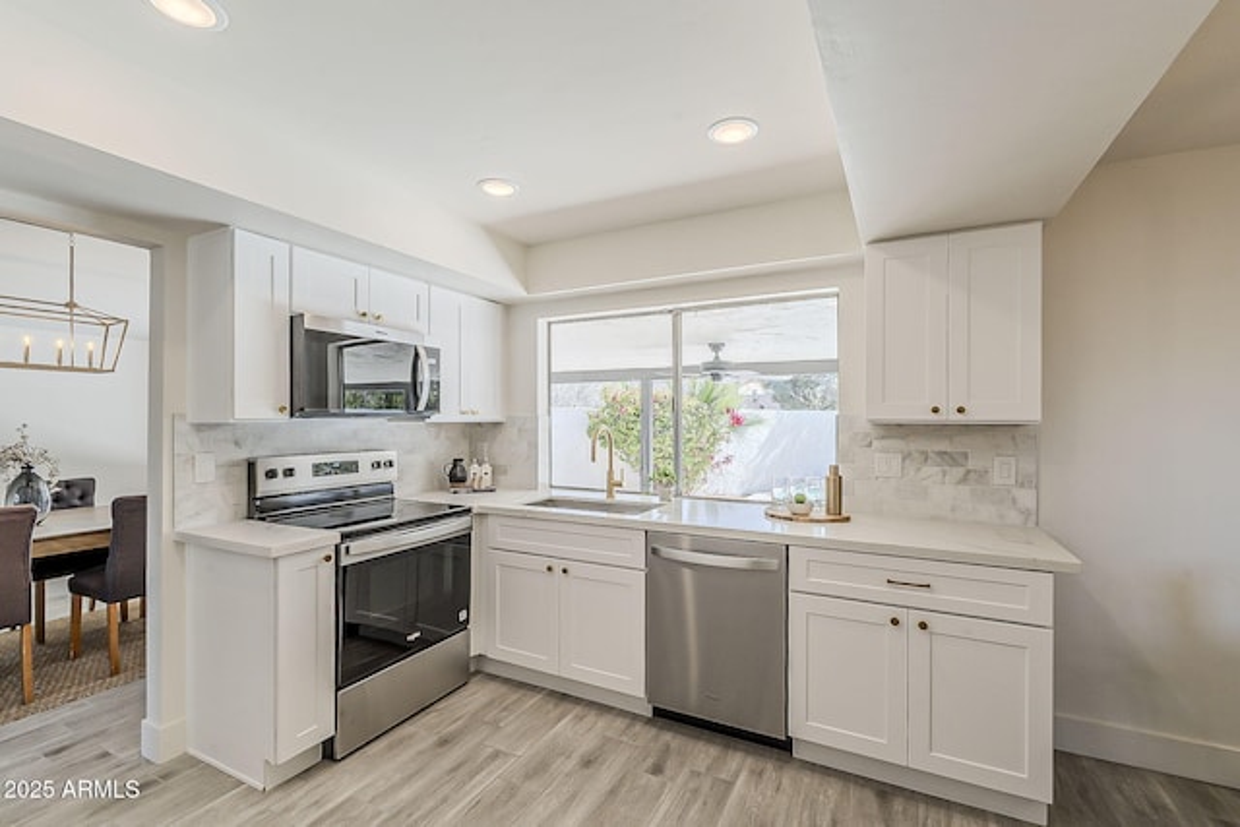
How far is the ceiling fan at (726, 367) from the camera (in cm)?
329.5
